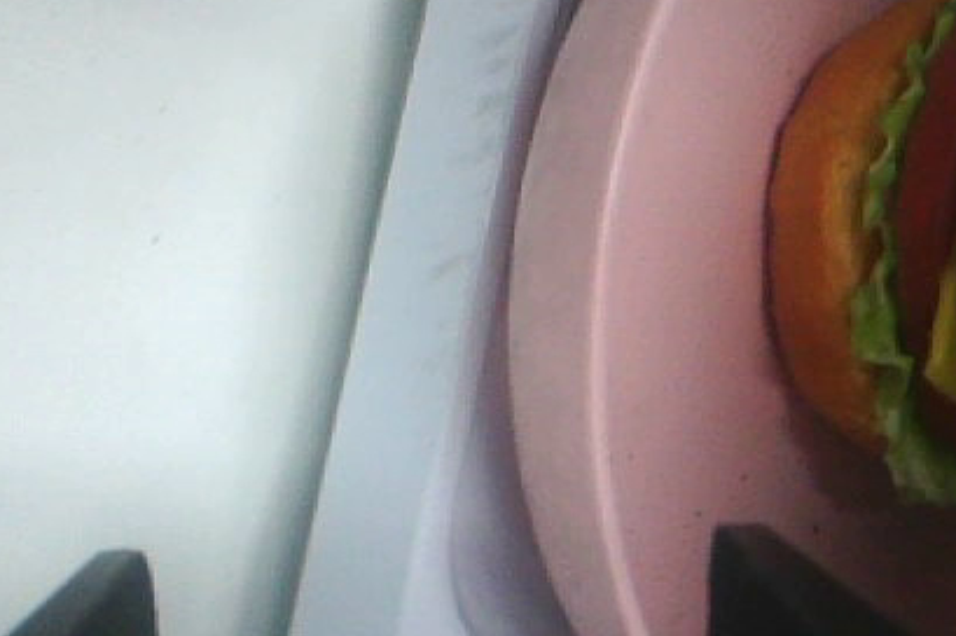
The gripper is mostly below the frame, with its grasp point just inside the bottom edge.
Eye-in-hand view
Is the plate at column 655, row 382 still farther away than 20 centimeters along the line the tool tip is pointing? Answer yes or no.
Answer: No.
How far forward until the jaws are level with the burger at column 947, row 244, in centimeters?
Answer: 12.5
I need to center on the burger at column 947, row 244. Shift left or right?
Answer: right
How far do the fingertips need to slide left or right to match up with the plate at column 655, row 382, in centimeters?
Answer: right: 5.3
